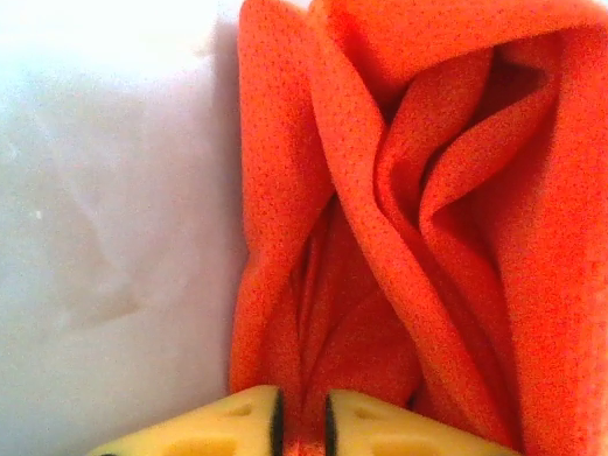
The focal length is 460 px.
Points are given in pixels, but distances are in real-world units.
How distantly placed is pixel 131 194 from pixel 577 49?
6.9 cm

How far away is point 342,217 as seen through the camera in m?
0.097

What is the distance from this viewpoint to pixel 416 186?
0.088 m

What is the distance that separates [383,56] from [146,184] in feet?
0.153

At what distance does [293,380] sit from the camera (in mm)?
91

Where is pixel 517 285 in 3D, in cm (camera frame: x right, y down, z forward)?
(3.3, 0.9, 7.2)

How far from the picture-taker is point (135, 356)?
0.253 feet

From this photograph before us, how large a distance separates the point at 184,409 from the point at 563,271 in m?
0.069

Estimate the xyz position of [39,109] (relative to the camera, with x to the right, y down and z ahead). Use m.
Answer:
(-0.037, -0.016, 0.063)

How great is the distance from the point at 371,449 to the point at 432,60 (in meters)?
0.063

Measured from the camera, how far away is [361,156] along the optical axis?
83mm

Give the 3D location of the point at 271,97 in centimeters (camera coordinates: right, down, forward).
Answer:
(-0.6, -2.4, 8.4)

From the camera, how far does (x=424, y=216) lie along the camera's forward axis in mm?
85

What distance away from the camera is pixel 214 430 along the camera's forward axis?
7.1 cm

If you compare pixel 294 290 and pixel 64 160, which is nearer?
pixel 64 160

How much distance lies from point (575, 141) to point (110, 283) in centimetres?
7.2

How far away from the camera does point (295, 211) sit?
3.49 inches

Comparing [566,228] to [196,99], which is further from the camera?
[196,99]

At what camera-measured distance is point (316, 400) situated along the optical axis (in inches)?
3.63

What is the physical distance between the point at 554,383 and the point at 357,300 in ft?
0.138
